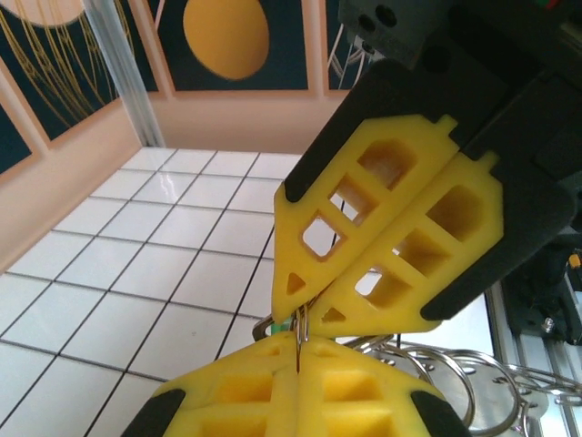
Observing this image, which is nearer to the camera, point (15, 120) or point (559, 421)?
point (559, 421)

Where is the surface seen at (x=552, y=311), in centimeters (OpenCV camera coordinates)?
(29.5, 10.2, 39.9)

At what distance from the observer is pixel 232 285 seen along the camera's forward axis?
1.628 ft

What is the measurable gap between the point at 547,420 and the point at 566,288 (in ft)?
0.55

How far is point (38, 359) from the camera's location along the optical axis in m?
0.44

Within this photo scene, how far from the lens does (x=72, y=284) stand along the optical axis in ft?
1.74

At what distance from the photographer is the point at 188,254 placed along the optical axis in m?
0.55

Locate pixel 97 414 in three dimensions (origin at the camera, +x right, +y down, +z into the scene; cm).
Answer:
(-20.4, 20.7, 37.9)

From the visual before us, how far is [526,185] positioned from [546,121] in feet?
0.04

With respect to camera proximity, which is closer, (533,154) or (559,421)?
(533,154)

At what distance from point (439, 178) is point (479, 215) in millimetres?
12

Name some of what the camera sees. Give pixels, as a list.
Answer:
- keyring [302,323]

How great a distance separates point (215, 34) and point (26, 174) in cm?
43.1

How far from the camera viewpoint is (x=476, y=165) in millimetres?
76

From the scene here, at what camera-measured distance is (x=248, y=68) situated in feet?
2.38

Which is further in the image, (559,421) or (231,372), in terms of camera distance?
(559,421)

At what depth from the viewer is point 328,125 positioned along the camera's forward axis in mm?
82

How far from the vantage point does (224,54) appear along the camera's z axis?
722 mm
